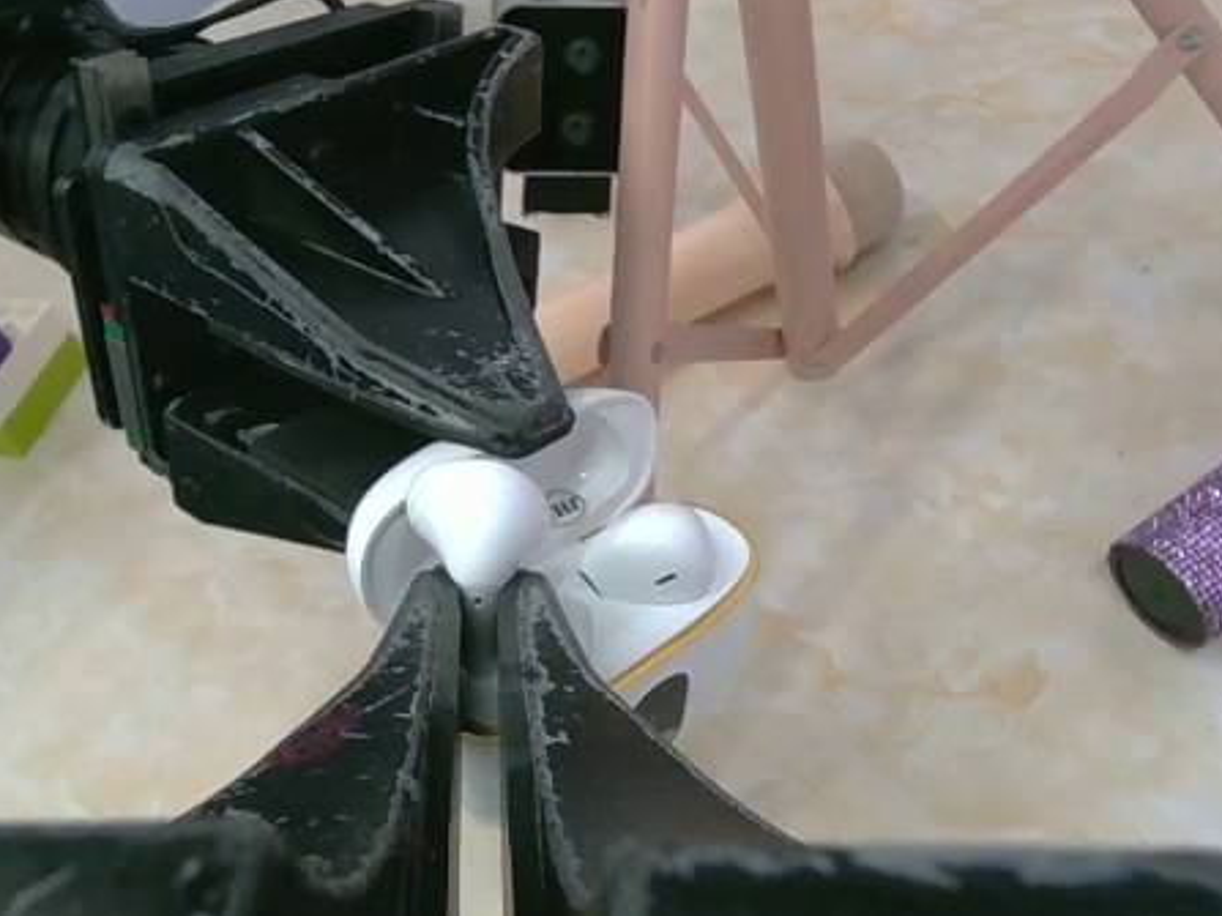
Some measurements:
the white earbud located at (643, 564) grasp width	1.8 cm.
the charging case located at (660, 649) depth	15.5 cm.
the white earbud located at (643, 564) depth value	16.2 cm.
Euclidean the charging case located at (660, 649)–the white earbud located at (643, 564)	1.3 cm.
